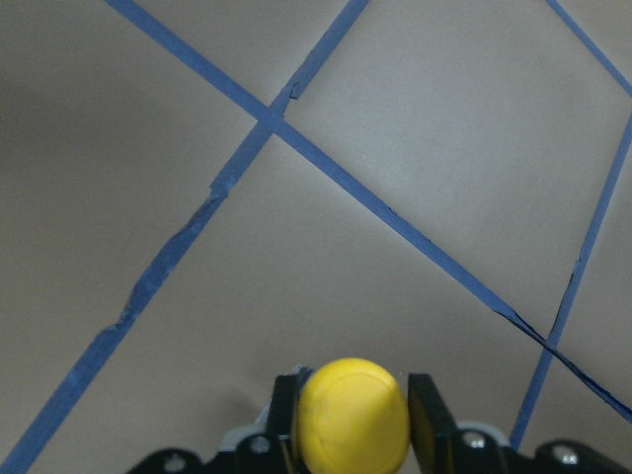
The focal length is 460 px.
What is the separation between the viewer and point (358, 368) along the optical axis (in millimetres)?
151

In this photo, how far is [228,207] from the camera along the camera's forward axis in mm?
233

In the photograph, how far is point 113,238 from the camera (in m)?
0.209

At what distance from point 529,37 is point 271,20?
204 mm

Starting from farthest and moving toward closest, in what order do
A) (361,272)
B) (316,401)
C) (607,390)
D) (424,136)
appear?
(607,390)
(424,136)
(361,272)
(316,401)

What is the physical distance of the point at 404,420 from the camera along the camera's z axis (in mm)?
144

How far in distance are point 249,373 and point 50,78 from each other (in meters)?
0.164

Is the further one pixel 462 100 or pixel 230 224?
pixel 462 100

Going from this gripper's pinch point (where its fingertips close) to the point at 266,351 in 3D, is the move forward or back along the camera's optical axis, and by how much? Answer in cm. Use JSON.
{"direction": "forward", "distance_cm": 7.4}

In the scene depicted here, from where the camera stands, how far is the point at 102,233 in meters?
0.207

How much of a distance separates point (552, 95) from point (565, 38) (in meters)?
0.053

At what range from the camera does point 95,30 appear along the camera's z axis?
0.693 ft

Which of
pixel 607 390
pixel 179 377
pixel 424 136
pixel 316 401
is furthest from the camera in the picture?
pixel 607 390

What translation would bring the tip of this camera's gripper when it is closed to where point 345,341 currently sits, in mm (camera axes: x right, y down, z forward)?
(3, -1, 93)

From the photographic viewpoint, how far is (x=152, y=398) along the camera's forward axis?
0.689 ft

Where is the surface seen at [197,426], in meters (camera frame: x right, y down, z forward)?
(-0.056, 0.089, 0.217)

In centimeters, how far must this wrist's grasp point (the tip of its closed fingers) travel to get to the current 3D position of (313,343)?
8.6

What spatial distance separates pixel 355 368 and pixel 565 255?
24.9cm

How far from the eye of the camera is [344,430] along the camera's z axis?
0.461 ft

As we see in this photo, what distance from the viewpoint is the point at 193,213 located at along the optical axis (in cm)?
22.6

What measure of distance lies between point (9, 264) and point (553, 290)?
12.82 inches

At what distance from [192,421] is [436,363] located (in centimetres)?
14.5

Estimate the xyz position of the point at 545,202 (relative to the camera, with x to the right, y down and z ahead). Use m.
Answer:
(0.164, -0.026, 0.329)

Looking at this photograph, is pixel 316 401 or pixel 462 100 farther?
pixel 462 100

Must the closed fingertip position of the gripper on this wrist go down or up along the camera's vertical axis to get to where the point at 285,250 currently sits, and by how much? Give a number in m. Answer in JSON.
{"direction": "up", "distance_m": 0.051}

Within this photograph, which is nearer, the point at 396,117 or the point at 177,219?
the point at 177,219

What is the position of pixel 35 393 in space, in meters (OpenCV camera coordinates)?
(-0.118, 0.065, 0.191)
